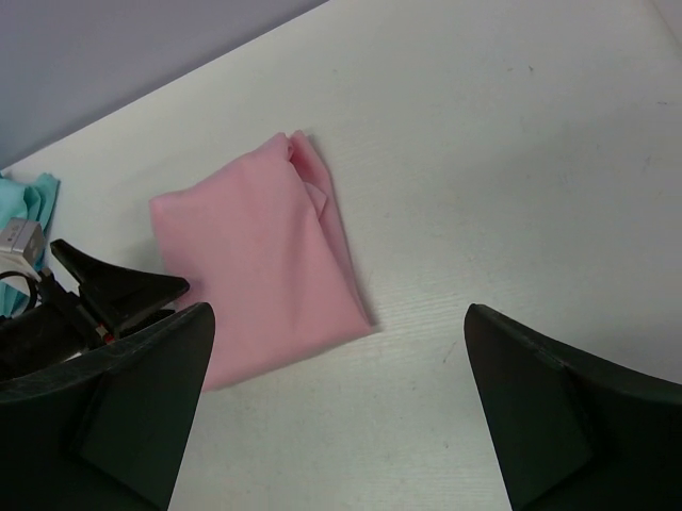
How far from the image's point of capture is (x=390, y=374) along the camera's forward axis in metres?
0.374

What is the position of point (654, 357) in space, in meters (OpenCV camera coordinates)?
(0.227, 0.074, 0.298)

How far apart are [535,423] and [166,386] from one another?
0.301ft

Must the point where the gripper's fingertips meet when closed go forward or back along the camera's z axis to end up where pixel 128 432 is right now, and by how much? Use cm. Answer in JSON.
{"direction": "back", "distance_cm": 5.7}

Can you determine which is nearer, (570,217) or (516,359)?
(516,359)

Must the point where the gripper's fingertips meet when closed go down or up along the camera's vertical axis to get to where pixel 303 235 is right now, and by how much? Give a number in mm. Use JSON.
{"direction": "up", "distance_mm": 36}

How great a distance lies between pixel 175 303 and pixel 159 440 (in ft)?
1.237

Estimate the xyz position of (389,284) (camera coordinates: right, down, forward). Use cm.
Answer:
(4.7, 2.8, 38.9)

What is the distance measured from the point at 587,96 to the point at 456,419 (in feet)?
0.952

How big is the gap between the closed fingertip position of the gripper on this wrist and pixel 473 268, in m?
0.242

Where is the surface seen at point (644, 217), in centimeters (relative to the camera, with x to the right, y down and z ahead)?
(23.1, -2.8, 31.4)

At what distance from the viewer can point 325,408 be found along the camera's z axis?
15.51 inches

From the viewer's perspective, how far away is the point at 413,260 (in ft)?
1.256

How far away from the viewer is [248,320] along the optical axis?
416mm

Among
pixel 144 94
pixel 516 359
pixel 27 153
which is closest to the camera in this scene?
pixel 516 359

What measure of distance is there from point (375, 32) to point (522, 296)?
0.308m

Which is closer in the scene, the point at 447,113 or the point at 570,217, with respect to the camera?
the point at 570,217

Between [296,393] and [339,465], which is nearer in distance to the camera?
[339,465]

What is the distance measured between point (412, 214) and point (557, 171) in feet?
0.411

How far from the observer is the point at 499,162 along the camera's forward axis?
0.366m

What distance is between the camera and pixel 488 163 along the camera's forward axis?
37.0 centimetres

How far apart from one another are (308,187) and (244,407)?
23.4 cm

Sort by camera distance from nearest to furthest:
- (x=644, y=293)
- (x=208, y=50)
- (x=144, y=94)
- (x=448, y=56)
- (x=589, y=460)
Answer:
(x=589, y=460) < (x=644, y=293) < (x=448, y=56) < (x=208, y=50) < (x=144, y=94)

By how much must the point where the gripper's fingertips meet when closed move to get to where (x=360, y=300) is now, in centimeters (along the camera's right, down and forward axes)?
(2.4, 2.5, 24.9)

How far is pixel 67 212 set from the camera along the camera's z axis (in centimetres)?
60.7

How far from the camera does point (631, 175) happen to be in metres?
0.323

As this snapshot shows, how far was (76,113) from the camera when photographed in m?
0.599
